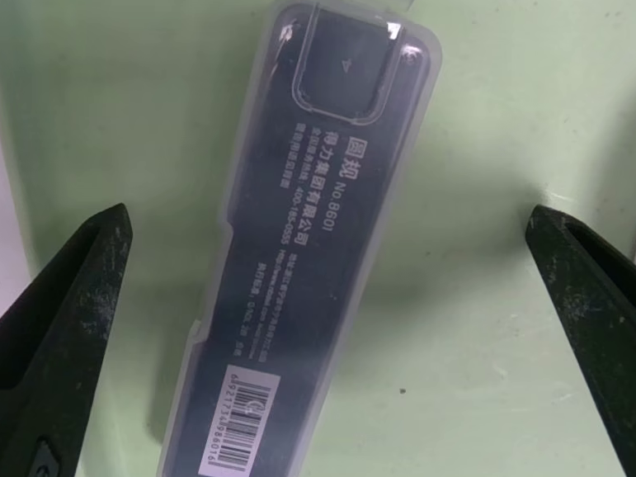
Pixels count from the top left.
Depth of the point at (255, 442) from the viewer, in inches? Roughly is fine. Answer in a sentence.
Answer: Along the camera's viewing axis, the point at (255, 442) is 5 inches out.
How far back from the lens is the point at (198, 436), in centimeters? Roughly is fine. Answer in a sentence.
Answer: The point at (198, 436) has a depth from the camera of 13 centimeters.
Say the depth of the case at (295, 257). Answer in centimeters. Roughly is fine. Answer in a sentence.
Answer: Looking through the camera, the case at (295, 257) is about 12 centimeters away.
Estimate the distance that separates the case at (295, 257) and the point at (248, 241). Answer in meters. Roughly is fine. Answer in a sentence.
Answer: A string stretched from the case at (295, 257) to the point at (248, 241) would measure 0.01 meters.
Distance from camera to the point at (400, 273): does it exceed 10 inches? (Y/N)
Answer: N
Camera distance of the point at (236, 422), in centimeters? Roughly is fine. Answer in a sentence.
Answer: Measured from the camera, the point at (236, 422) is 13 centimeters away.
